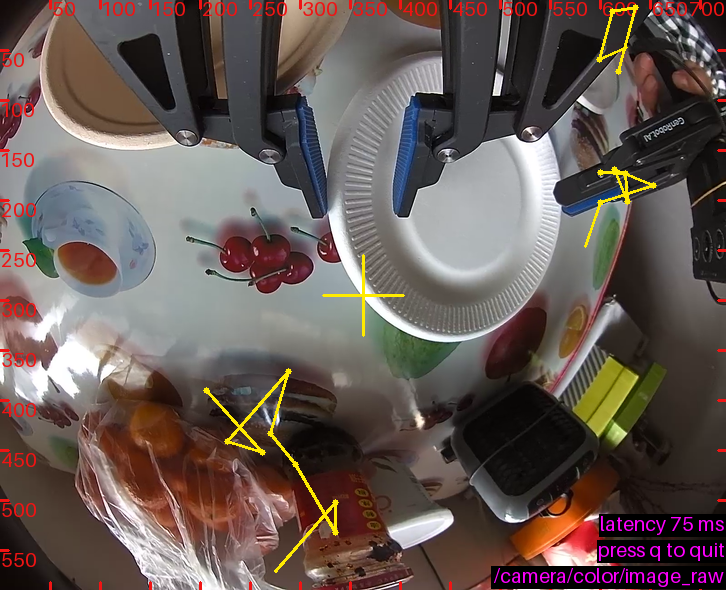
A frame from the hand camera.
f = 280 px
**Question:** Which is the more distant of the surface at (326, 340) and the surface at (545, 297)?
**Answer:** The surface at (545, 297)

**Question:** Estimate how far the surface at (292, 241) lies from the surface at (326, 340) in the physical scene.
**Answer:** 0.064 m

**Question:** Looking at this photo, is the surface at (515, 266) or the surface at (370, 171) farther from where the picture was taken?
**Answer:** The surface at (515, 266)

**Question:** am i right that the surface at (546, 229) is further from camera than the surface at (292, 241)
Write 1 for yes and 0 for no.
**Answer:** 1

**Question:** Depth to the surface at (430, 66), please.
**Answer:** 0.112 m

